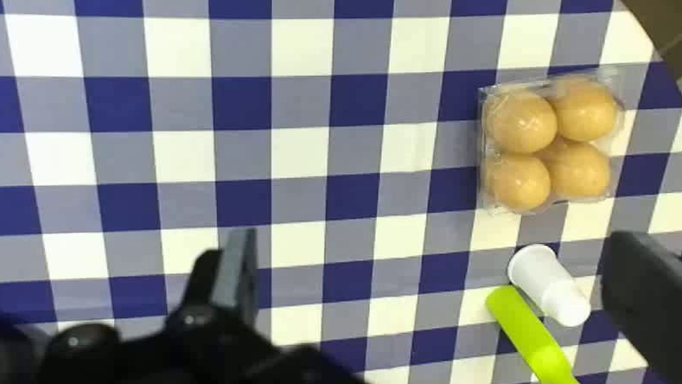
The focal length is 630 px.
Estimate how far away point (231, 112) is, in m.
0.473
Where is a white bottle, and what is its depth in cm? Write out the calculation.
Location: (539, 275)
Opposite edges: (516, 252), (587, 317)
Span in the image = √((587 − 516)² + (317 − 252)²) = 96 px
Actual span ≈ 8.4 cm
Depth = focal length × actual span / span in the image = 630 × 8.4 / 96 = 55.1 cm
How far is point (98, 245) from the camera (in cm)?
49.7
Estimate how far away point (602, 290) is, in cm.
16.2
